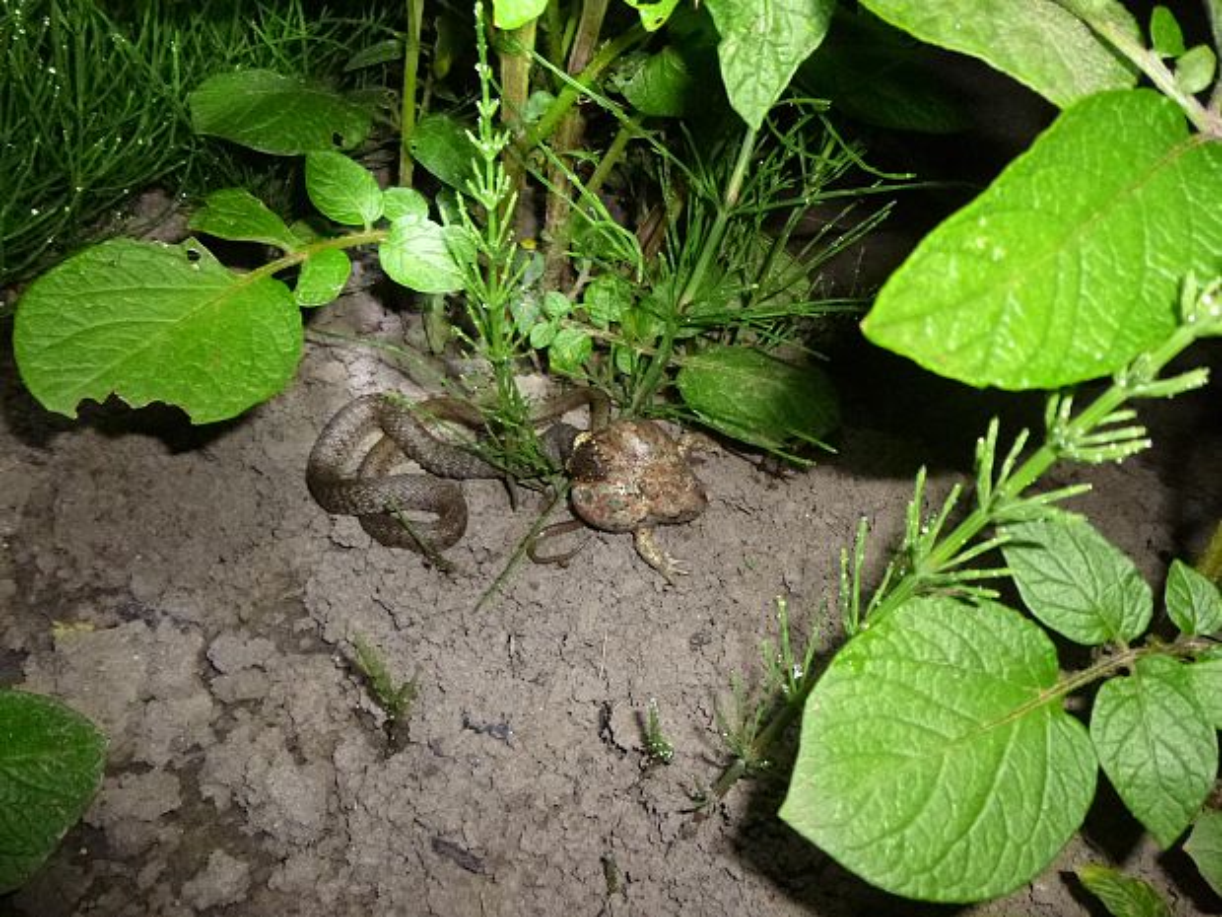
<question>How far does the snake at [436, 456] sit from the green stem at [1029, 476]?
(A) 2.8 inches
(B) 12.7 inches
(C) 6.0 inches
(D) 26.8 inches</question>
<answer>(B)</answer>
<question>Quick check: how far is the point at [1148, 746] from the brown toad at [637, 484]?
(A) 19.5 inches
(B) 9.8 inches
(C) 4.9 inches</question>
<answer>(B)</answer>
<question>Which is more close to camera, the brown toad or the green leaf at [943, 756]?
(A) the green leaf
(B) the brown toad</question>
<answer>(A)</answer>
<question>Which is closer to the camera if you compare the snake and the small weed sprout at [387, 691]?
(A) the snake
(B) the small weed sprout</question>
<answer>(B)</answer>
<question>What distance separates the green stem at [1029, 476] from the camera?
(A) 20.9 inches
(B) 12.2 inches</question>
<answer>(B)</answer>
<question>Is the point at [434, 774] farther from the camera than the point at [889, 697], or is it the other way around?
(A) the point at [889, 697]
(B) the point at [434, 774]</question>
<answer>(B)</answer>
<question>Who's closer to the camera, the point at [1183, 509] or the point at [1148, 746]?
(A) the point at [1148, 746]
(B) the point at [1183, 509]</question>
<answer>(A)</answer>
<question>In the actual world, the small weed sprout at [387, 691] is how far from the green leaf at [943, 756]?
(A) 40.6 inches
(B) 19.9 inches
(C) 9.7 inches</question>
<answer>(C)</answer>
